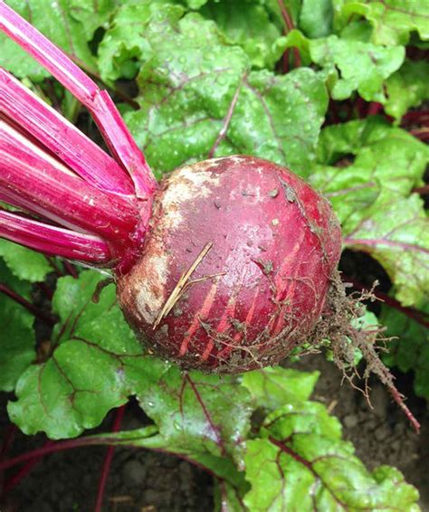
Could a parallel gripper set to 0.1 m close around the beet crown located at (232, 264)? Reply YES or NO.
YES
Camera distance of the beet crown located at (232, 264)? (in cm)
30.8 cm
